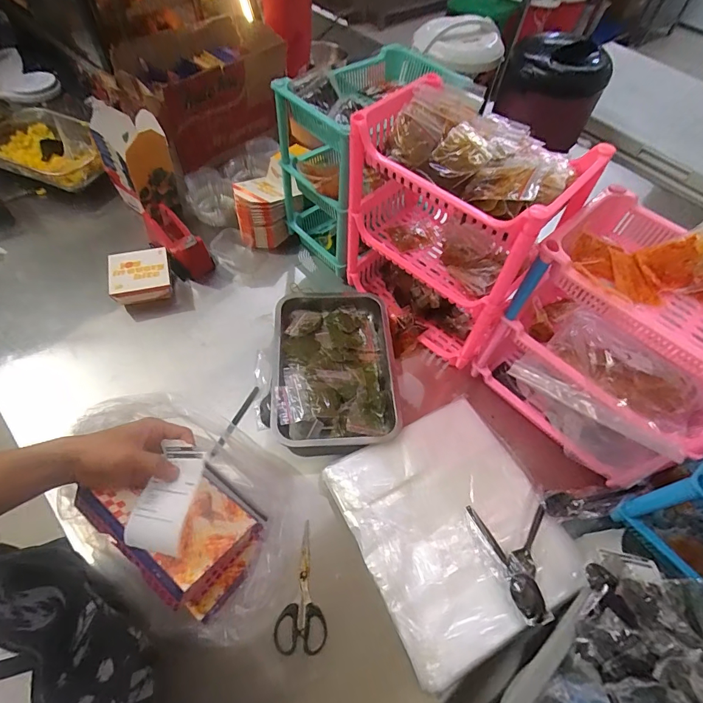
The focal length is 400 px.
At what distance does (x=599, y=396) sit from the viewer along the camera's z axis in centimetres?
54.6

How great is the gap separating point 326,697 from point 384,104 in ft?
2.90

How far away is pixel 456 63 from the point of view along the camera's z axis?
1152 mm

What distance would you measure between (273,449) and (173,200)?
66.6 cm

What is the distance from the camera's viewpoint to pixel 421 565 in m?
0.55

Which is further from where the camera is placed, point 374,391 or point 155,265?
point 155,265

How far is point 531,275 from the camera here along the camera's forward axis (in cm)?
53.4

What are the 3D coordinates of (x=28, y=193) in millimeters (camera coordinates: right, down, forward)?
(-768, -376, 959)

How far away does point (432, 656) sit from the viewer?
0.50 m

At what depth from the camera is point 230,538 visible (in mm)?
469

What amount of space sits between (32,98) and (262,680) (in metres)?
1.48

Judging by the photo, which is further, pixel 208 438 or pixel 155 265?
pixel 155 265

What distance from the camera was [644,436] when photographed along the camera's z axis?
1.679ft

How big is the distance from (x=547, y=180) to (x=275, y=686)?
2.657ft

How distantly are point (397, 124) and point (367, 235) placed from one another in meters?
0.18

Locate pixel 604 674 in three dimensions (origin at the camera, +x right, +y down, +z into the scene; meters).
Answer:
(0.271, 0.346, 0.432)

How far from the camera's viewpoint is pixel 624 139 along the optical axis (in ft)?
3.92

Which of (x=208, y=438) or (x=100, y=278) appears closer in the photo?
(x=208, y=438)

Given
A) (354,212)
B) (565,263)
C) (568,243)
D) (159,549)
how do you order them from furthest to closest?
(354,212)
(568,243)
(565,263)
(159,549)

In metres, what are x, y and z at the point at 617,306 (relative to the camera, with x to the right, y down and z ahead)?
(0.311, -0.053, 0.472)

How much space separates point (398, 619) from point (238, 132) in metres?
1.15

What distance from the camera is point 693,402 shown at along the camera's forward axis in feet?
1.81

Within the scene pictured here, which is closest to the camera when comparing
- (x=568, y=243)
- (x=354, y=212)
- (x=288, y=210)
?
(x=568, y=243)
